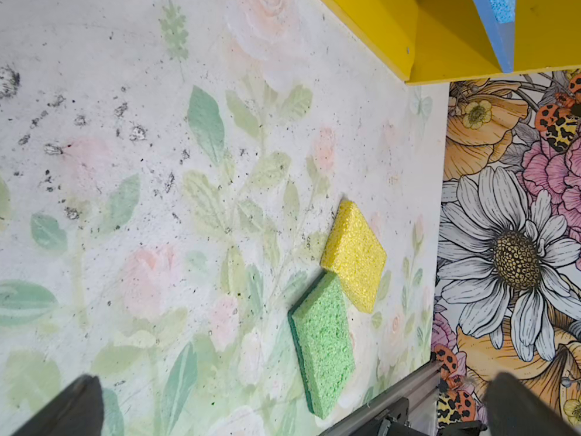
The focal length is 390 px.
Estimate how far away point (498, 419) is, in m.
0.092
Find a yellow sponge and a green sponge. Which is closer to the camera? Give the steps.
Yellow sponge: pixel (355, 254), depth ≈ 44.1 cm
Green sponge: pixel (320, 325), depth ≈ 37.6 cm
Depths: 37.6 < 44.1
Closer to the camera: green sponge
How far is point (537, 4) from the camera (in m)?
0.506
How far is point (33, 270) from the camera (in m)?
0.193
